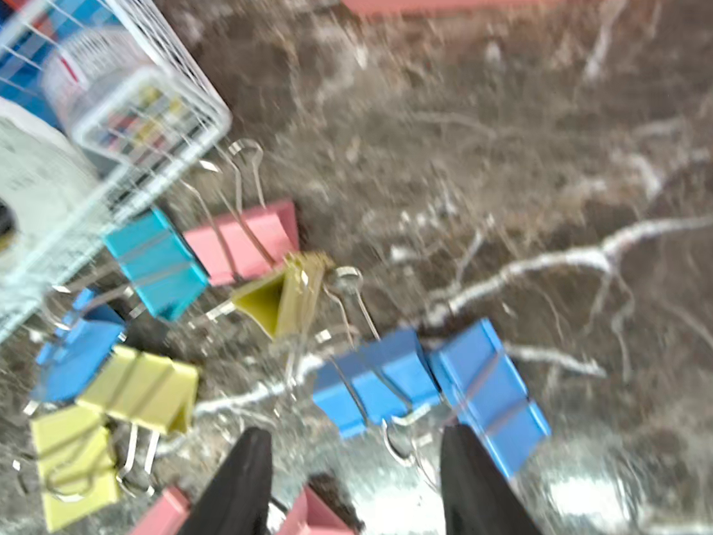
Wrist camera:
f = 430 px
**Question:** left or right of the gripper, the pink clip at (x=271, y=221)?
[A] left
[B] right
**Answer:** A

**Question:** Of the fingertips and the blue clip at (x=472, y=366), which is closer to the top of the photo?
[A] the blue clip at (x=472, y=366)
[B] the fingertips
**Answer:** A

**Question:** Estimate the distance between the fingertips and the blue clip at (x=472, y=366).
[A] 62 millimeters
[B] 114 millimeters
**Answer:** B

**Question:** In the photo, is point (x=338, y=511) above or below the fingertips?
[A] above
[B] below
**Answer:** B

